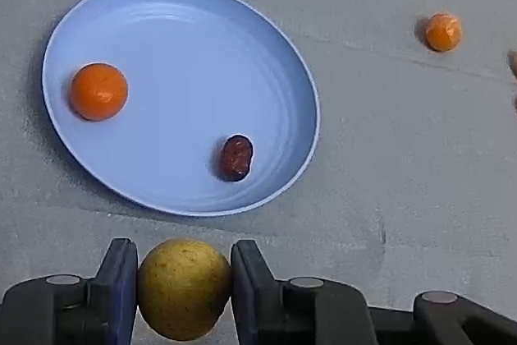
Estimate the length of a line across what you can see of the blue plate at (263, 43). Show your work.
Actual span ≈ 20.1 cm
Opposite edges: (51, 34), (308, 162)
Span in the image = √((308 - 51)² + (162 - 34)²) = 287 px
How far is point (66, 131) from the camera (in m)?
0.392
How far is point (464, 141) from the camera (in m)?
0.495
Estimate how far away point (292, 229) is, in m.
0.409
